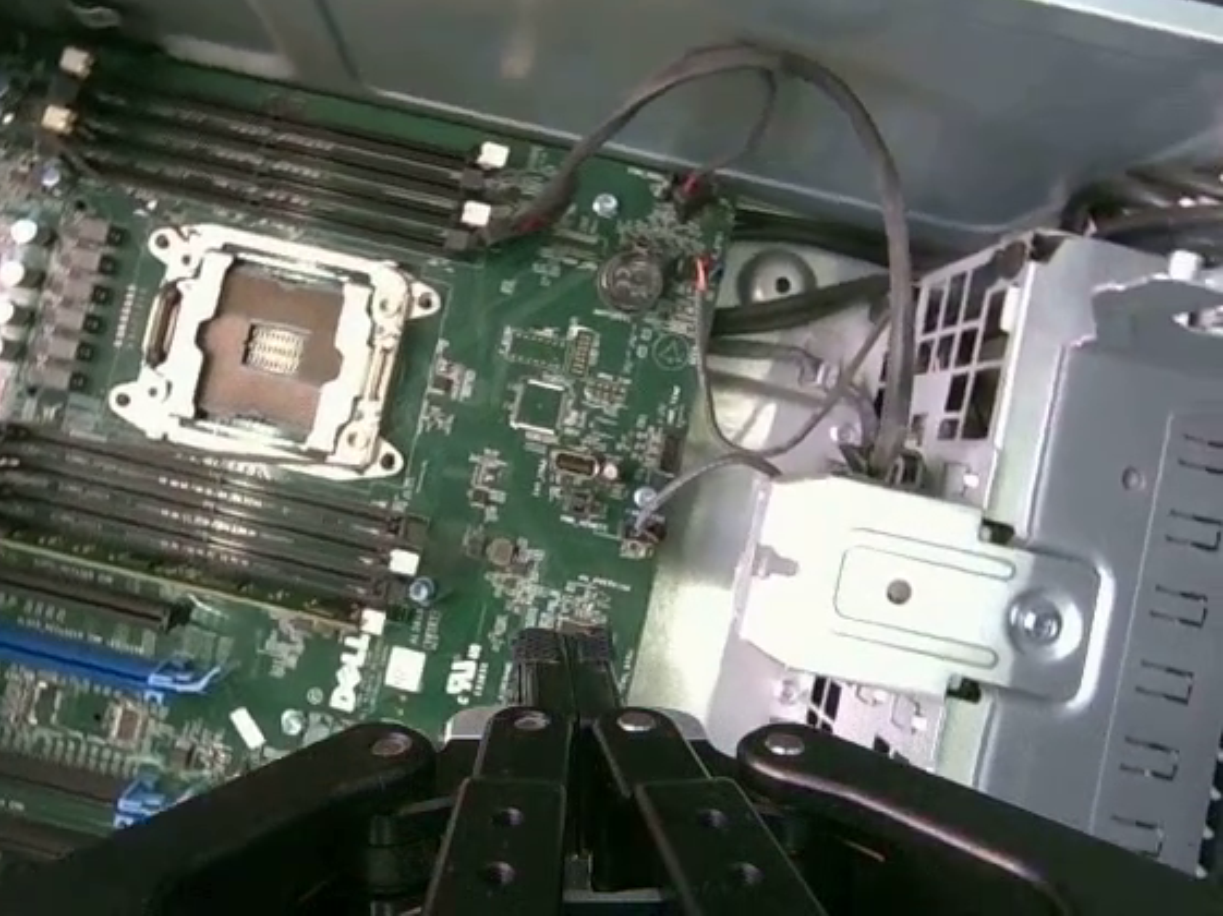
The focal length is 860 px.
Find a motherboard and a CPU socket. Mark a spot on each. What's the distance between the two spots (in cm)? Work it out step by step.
Motherboard: at (223, 459), depth ≈ 29.1 cm
CPU socket: at (271, 343), depth ≈ 29.3 cm
Gap in the image plane ≈ 4.2 cm
Depth gap = 29.3 - 29.1 = 0.2 cm
Total distance = √(gap in the image plane² + depth gap²) = √(4.2² + 0.2²) = 4.2 cm
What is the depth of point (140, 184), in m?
0.296
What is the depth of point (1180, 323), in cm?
19.6
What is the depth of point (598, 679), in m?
0.135
